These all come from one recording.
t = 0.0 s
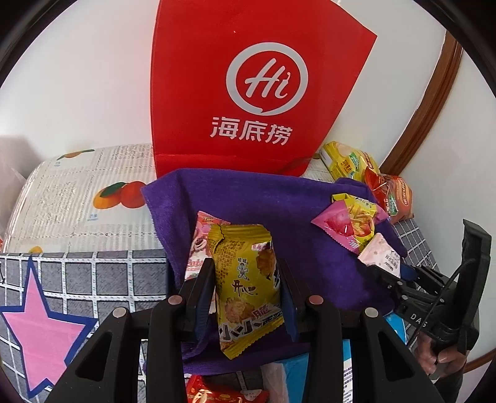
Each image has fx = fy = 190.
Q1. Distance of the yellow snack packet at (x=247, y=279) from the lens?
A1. 9.6 centimetres.

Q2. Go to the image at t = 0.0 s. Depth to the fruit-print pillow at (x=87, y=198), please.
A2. 19.2 centimetres.

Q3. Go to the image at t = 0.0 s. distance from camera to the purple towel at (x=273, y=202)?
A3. 25.3 centimetres.

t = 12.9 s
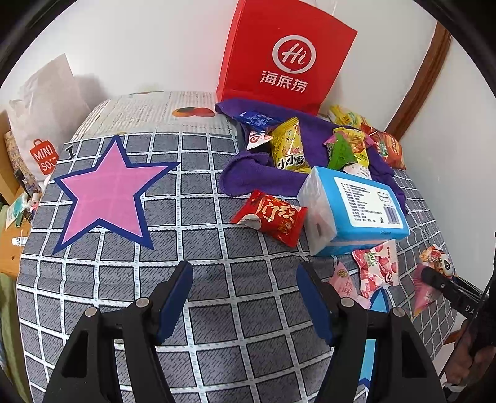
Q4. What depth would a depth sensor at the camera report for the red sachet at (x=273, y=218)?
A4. 19.1 centimetres.

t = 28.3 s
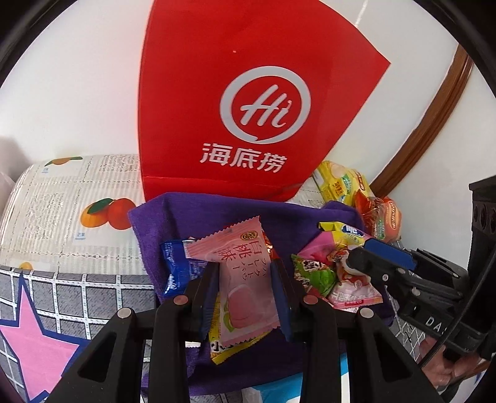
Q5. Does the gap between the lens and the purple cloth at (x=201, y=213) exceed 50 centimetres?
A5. No.

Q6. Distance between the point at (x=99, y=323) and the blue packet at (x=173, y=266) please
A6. 10.9 centimetres.

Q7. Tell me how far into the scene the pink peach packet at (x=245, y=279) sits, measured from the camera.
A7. 10.4 centimetres.

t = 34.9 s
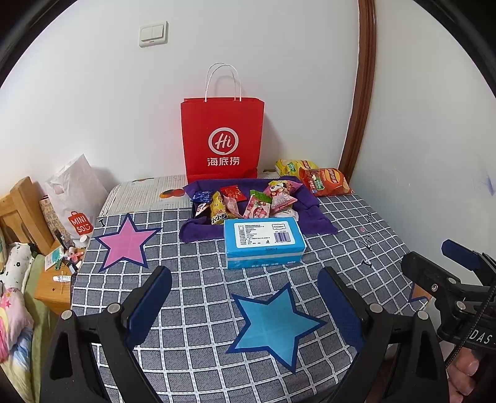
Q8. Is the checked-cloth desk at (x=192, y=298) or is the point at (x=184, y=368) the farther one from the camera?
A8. The checked-cloth desk at (x=192, y=298).

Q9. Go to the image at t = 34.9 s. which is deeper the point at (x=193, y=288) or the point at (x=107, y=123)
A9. The point at (x=107, y=123).

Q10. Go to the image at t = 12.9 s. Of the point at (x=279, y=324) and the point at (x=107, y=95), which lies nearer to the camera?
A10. The point at (x=279, y=324).

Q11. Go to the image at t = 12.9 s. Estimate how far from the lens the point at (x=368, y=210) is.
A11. 18.3 centimetres.

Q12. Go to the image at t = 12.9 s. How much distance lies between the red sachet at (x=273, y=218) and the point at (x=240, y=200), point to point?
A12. 4.9 centimetres.

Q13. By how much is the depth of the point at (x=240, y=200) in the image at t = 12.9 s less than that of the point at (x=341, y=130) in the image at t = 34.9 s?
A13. 47.9 centimetres.

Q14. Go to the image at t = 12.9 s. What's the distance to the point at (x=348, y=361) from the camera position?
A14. 4.1 centimetres.

